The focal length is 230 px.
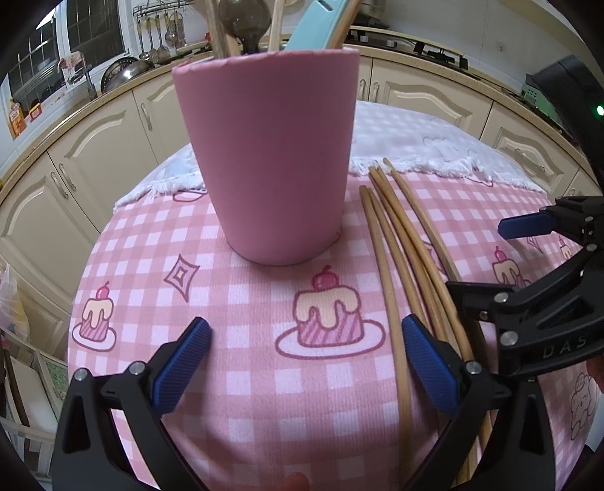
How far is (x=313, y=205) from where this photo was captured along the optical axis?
0.104m

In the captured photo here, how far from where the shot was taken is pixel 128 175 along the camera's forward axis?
30.30 inches

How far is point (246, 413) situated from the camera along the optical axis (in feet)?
0.284

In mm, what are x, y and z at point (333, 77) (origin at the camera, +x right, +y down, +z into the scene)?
(10, -57, 60)

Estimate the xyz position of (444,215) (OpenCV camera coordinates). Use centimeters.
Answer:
(11.2, -3.0, 16.0)

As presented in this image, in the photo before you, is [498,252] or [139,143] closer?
[498,252]

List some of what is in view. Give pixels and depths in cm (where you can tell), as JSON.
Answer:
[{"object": "pink cup", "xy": [270, 159], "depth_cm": 7.8}, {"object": "dark ladle", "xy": [243, 19]}, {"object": "pink checked tablecloth", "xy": [241, 302], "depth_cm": 12.1}]

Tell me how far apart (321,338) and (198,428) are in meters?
0.079

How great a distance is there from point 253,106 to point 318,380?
113 mm

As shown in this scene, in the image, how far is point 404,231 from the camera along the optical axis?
146 mm

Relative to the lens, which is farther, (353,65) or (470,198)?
(470,198)

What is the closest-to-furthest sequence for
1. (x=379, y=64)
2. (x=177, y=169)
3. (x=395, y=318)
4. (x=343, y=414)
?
(x=343, y=414), (x=395, y=318), (x=177, y=169), (x=379, y=64)

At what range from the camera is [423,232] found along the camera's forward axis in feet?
0.493

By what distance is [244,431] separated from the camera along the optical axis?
3.18 inches

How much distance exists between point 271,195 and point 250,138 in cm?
2.7

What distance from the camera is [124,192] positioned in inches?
31.11

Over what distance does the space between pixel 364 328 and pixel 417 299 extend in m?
0.036

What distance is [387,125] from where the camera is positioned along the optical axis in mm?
248
